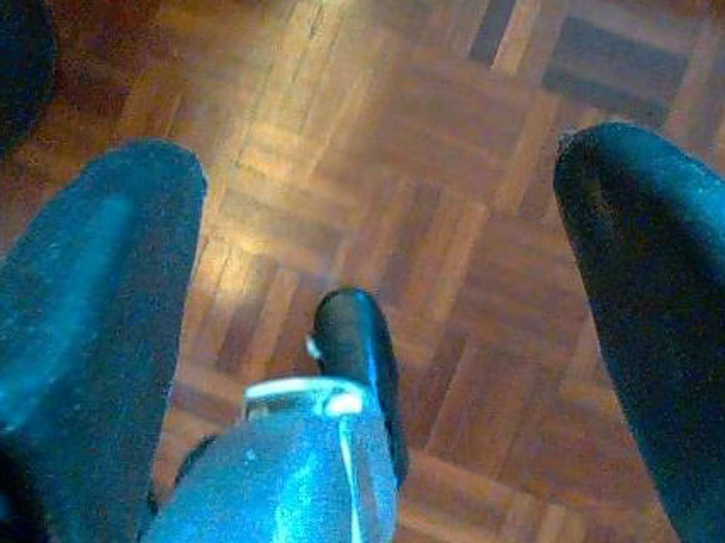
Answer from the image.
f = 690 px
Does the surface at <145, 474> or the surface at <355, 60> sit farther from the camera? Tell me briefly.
The surface at <355, 60>, by depth.
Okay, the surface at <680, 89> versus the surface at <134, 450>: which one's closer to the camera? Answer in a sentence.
The surface at <134, 450> is nearer the lens.
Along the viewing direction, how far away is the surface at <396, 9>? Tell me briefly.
64 cm or so.
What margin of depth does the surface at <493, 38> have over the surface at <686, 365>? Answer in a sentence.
Depth difference is 57 cm.
